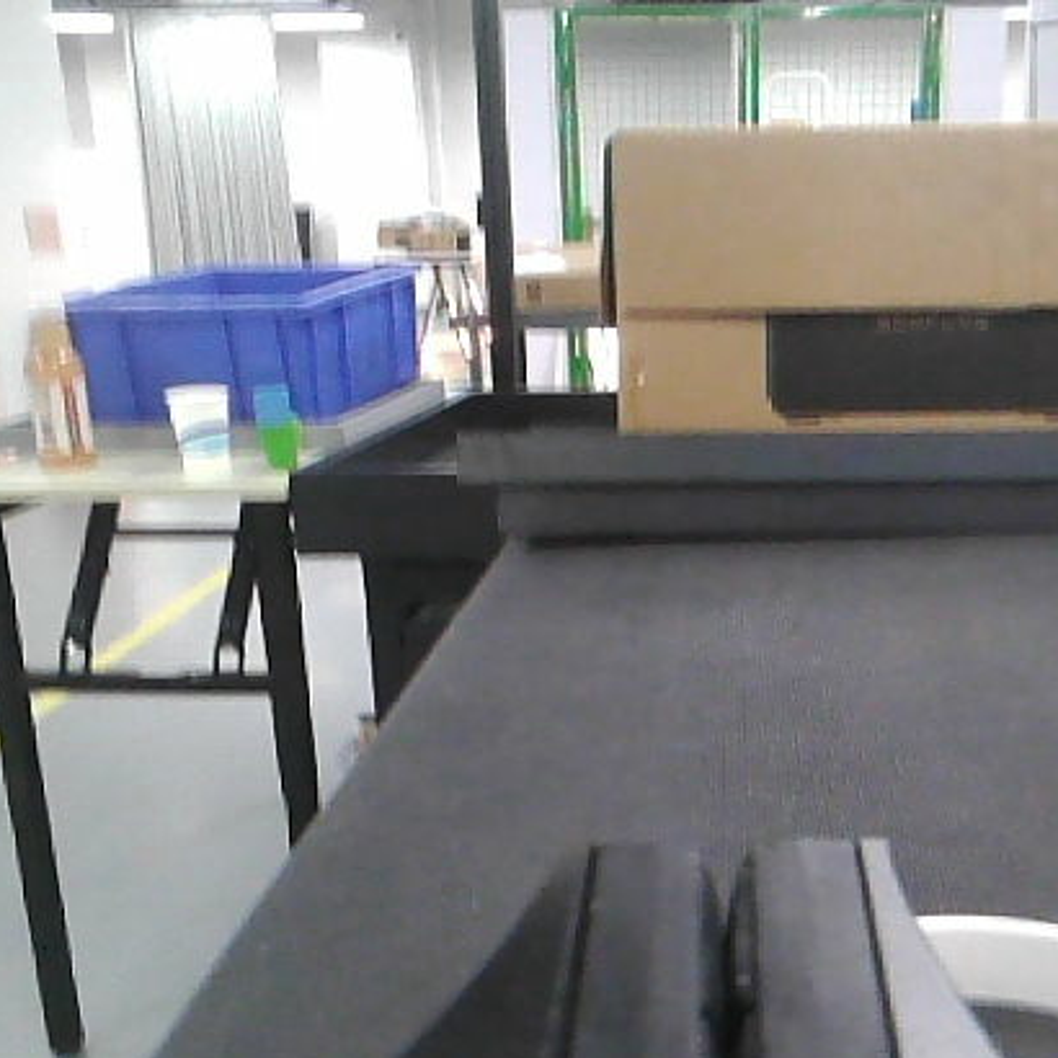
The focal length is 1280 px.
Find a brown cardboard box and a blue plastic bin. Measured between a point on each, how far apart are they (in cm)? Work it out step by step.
Brown cardboard box: pixel (912, 230), depth ≈ 90.3 cm
Blue plastic bin: pixel (326, 334), depth ≈ 148.6 cm
Difference across the image ≈ 58.2 cm
Depth difference = 148.6 - 90.3 = 58.3 cm
Straight-line distance = sqrt(difference across the image^2 + depth difference^2) = sqrt(58.2^2 + 58.3^2) = 82.4 cm
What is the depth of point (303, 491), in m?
1.312
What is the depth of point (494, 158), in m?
1.831
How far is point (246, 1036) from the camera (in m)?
0.400
